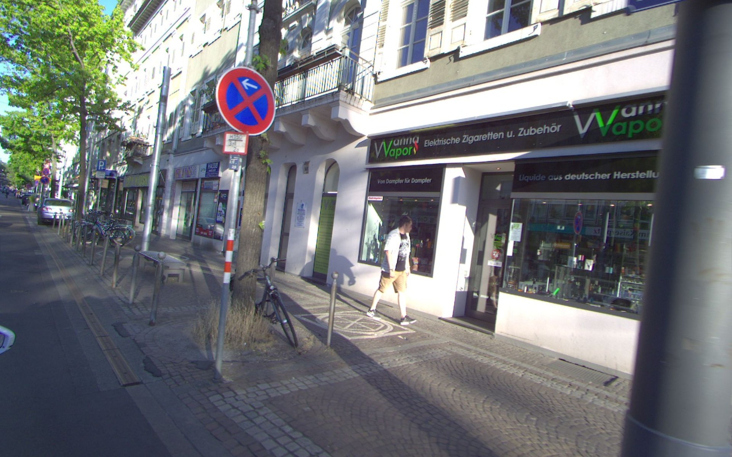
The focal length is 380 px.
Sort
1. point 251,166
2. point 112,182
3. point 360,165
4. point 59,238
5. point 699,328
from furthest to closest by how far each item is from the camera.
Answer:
point 112,182
point 59,238
point 360,165
point 251,166
point 699,328

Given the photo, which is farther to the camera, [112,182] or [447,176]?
[112,182]

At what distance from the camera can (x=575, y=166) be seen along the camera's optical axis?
19.0ft

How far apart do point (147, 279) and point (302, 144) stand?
17.8 ft

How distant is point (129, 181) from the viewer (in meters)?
26.8

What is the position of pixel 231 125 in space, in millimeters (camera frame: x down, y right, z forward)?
(-985, -1234, 3405)

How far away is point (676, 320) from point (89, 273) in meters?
10.2

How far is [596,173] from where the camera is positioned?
18.2 ft

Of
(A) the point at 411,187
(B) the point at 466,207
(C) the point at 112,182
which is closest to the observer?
(B) the point at 466,207

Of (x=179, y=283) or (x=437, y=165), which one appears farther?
(x=179, y=283)

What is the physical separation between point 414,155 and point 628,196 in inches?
157

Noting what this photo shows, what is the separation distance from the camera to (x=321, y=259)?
35.1 ft

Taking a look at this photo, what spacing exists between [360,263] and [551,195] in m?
4.59

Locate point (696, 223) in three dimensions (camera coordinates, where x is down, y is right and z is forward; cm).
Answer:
(-6, 142, 163)

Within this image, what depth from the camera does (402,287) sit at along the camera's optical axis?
6805 mm

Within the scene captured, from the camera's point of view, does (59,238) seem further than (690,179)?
Yes

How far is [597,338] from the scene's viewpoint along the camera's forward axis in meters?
5.35

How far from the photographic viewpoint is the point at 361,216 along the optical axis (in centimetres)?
920

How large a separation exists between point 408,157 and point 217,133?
8.67 meters

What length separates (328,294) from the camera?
899cm

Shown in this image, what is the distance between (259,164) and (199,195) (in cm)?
1422

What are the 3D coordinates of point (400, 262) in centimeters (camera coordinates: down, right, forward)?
(42, 59, 673)

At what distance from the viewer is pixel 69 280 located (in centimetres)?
753
